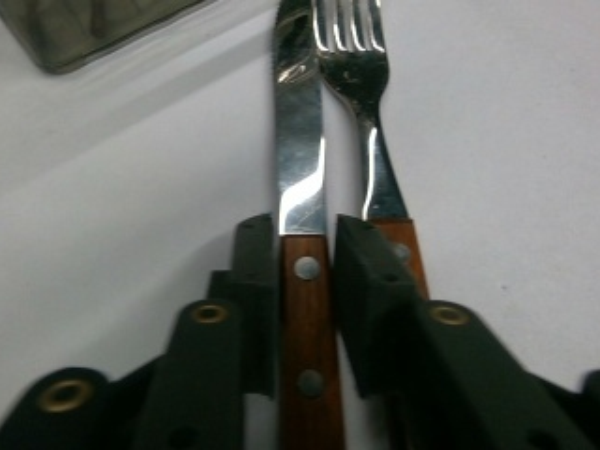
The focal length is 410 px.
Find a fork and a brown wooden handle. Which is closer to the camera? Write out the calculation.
Fork: at (349, 34), depth ≈ 14.1 cm
Brown wooden handle: at (310, 402), depth ≈ 8.0 cm
Compare the depths: 8.0 < 14.1
Answer: brown wooden handle
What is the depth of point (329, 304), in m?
0.088
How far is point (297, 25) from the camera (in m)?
0.142
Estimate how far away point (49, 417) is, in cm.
5.3
